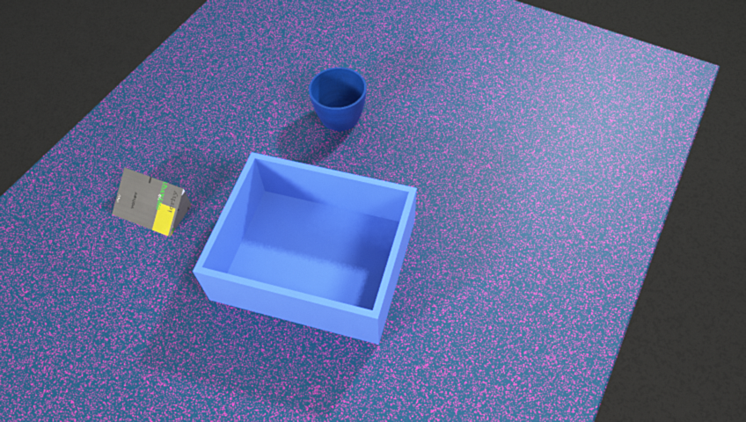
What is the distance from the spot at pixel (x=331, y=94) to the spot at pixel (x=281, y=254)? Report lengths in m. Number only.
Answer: 0.242
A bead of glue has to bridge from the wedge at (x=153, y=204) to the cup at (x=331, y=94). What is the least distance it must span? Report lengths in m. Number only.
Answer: 0.190
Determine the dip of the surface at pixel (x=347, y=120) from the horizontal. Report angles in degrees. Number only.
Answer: 77
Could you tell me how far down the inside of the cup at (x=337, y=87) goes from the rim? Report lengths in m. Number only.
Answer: 0.049
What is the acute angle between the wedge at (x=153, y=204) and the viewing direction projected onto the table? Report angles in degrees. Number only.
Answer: 65
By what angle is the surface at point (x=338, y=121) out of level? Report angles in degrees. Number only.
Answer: 78
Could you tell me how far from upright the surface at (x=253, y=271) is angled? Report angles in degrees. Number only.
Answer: 90
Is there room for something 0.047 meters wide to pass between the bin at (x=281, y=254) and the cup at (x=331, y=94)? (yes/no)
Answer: yes
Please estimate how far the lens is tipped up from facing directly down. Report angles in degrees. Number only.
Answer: 33
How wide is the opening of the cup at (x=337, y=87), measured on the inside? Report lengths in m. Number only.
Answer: 0.068
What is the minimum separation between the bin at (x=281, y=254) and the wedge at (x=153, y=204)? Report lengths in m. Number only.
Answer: 0.073
